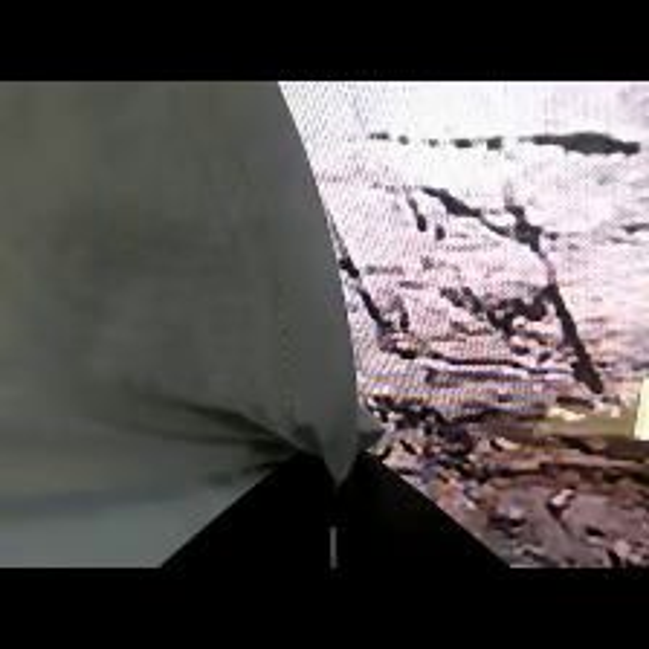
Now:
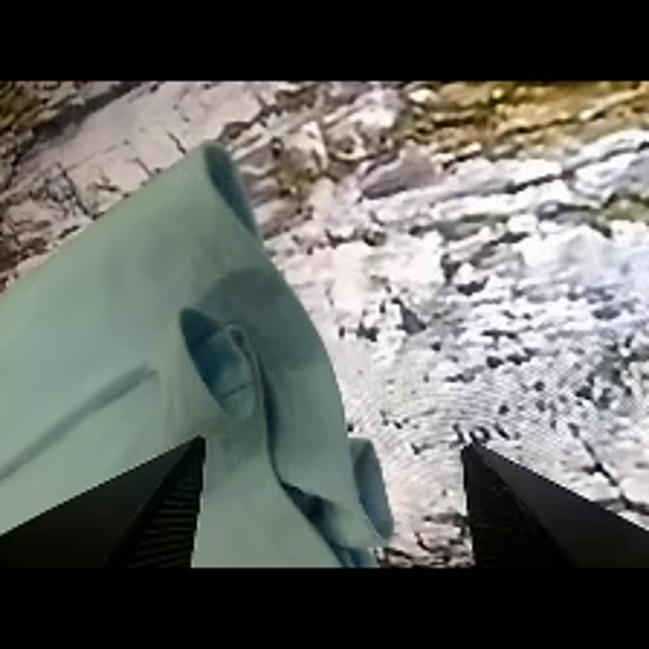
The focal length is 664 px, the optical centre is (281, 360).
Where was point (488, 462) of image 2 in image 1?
on the gripper
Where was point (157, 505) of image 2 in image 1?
on the gripper
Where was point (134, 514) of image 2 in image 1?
on the gripper
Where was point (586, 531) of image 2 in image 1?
on the gripper
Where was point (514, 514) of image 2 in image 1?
on the gripper
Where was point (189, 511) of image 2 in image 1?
on the gripper
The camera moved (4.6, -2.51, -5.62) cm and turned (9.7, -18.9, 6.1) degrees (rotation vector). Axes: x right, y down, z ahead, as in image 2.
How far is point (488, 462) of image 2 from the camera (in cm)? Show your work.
Match in image 1: it moves with the camera, so can't triangulate
Depth by eye ≈ 15.4 cm
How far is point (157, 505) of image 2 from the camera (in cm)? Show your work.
Match in image 1: it moves with the camera, so can't triangulate
Depth by eye ≈ 13.5 cm
